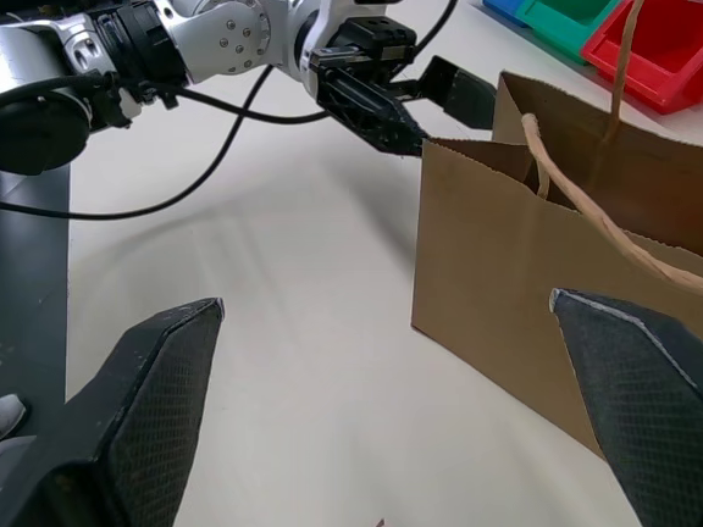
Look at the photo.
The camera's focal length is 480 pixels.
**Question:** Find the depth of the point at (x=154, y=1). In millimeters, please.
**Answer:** 302mm

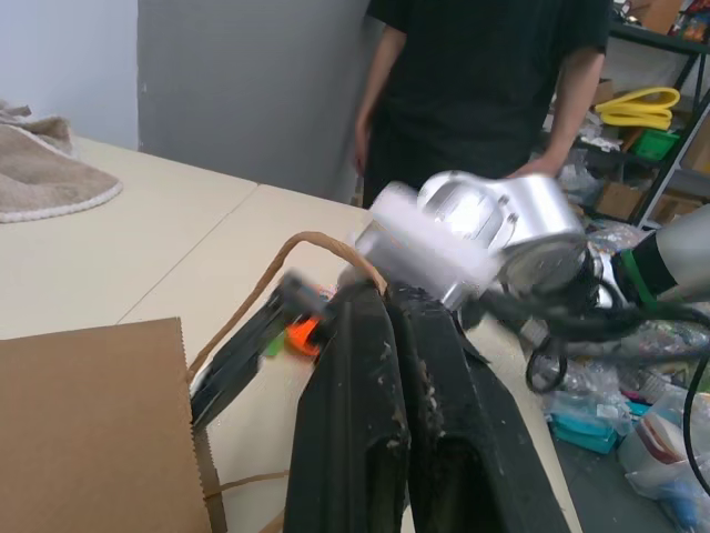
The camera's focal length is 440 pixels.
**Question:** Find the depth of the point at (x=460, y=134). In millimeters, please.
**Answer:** 902mm

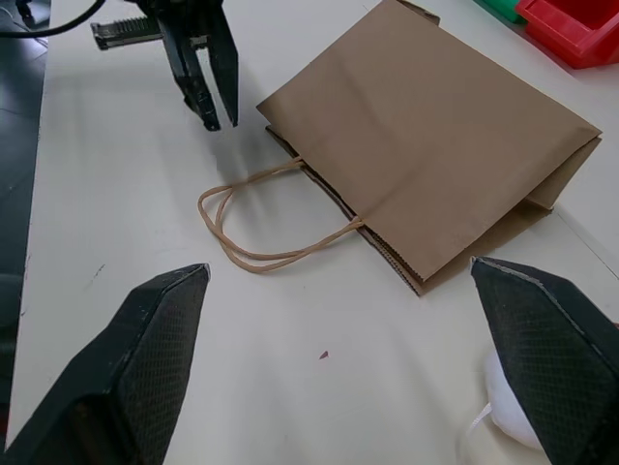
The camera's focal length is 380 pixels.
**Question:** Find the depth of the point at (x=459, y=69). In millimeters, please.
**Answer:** 279mm

